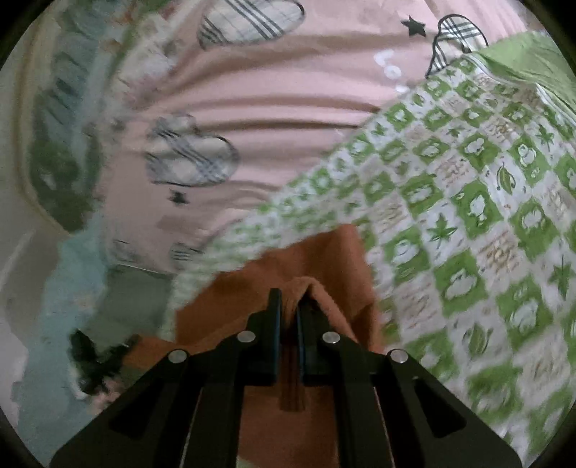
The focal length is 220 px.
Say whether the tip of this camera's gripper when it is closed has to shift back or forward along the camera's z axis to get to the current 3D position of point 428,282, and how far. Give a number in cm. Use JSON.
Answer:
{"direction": "forward", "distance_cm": 2.1}

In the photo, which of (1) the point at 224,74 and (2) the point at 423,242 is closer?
(2) the point at 423,242

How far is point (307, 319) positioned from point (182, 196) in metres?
0.425

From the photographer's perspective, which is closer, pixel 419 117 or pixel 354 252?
pixel 354 252

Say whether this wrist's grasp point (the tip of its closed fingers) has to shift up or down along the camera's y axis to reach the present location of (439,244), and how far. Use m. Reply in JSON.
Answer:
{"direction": "up", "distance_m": 0.031}

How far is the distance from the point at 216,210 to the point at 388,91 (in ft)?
1.339

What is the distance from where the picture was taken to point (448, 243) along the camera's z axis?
0.147 m

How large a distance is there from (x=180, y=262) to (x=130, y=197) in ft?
0.815

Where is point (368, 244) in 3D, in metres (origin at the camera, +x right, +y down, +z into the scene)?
(0.084, 0.007, 0.212)

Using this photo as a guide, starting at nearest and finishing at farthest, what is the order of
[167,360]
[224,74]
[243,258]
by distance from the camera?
[167,360] < [224,74] < [243,258]

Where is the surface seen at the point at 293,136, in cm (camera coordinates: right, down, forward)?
(1.5, -17.1, 34.6)

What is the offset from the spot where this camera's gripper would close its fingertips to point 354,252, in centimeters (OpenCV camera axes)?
(6.4, -2.3, 7.0)

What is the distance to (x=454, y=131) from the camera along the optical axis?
0.172 metres

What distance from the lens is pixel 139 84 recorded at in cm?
32.3

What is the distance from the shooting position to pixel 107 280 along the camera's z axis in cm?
65.3

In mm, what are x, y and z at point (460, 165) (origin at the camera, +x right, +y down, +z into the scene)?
(168, -69, 154)

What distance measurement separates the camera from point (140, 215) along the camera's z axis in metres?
0.477

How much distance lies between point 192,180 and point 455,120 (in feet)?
1.480

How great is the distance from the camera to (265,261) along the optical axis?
33.4 centimetres

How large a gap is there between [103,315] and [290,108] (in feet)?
2.663

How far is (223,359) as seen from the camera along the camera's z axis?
65 mm

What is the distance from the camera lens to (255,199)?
1.450 feet

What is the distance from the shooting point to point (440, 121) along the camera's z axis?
0.196 meters

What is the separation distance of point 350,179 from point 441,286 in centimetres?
20.1

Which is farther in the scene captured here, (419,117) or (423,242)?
(419,117)

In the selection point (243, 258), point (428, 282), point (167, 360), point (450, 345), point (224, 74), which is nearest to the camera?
point (167, 360)

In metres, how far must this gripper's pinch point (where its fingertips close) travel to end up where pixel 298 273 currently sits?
0.145
